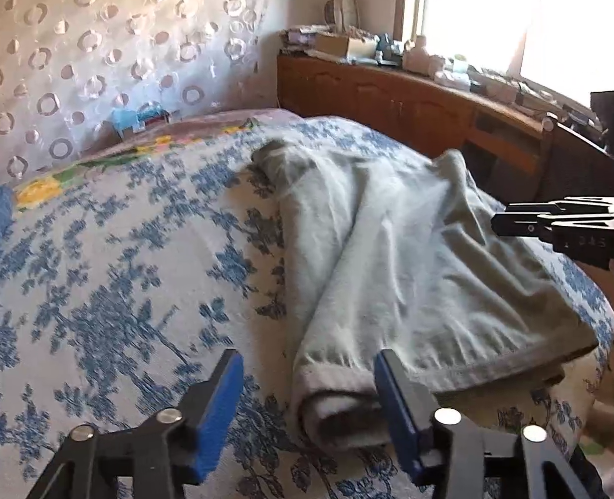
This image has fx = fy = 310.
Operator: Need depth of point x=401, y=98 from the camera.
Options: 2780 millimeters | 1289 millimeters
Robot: 1289 millimeters
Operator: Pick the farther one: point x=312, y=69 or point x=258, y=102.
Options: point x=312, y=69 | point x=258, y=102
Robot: point x=258, y=102
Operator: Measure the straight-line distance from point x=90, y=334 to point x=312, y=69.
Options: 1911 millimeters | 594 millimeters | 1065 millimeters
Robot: 1911 millimeters
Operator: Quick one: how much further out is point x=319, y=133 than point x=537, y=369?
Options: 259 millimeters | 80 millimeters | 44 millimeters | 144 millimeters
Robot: 259 millimeters
